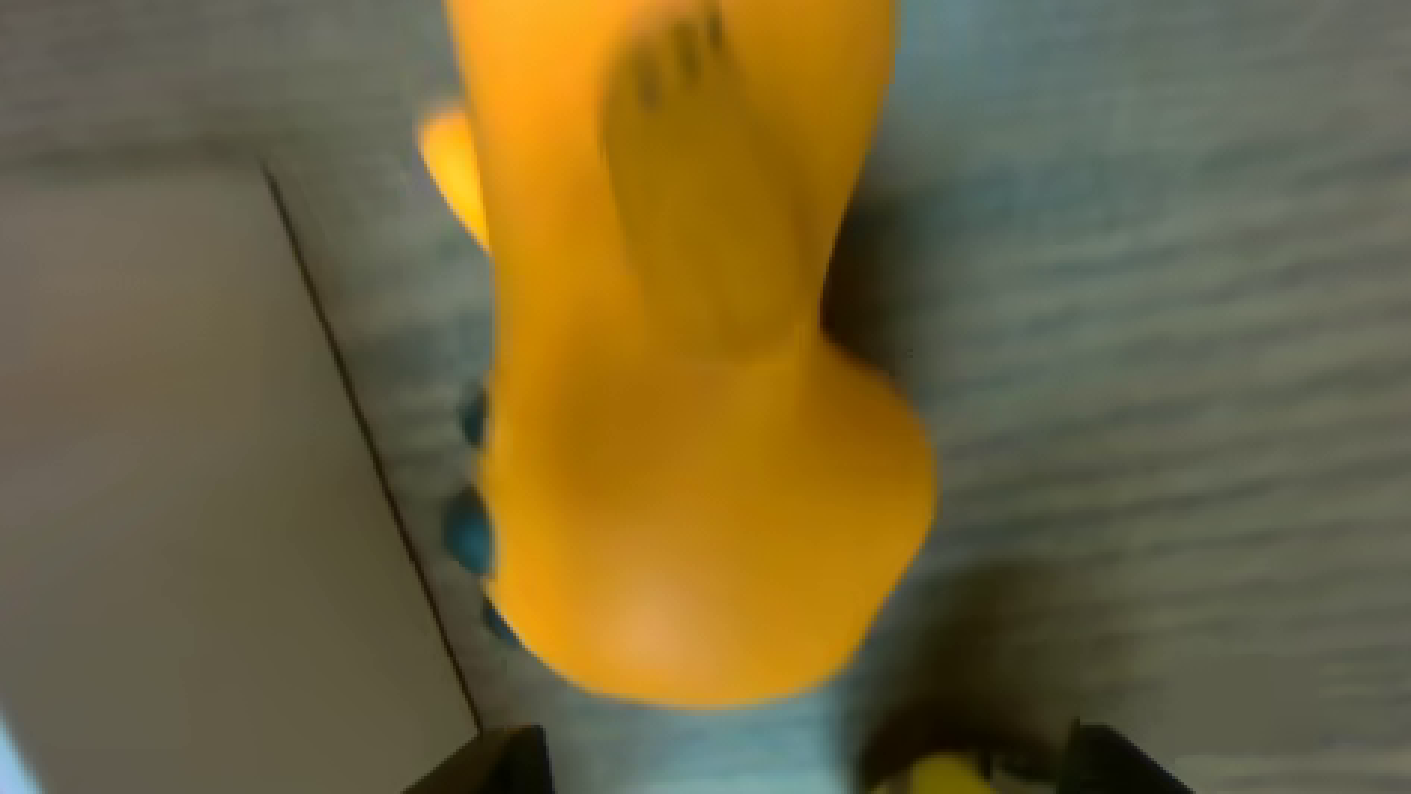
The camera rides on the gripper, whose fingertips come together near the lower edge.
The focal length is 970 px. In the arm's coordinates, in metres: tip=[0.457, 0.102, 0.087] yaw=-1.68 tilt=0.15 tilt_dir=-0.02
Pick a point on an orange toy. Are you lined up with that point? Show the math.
Orange toy: at (705, 458)
Where the gripper would land: (789, 607)
Gap right in the image: about -0.010 m
Gap up in the image: about 0.022 m
Image right, in the arm's axes = (cos(yaw), sin(yaw)) = (cos(-1.68), sin(-1.68)) = (-0.109, -0.994)
Image up, in the arm's axes = (-sin(yaw), cos(yaw)) = (0.994, -0.109)
Move = gap right * image right + gap up * image up = -0.010 * (-0.109, -0.994) + 0.022 * (0.994, -0.109) = (0.023, 0.008) m
Goal = tip + move = (0.457, 0.102) + (0.023, 0.008) = (0.480, 0.110) m
Length of the move = sqrt(0.023^2 + 0.008^2) = 0.024 m
Lined up (within 0.02 m)? 0.024 >= 0.02, so no
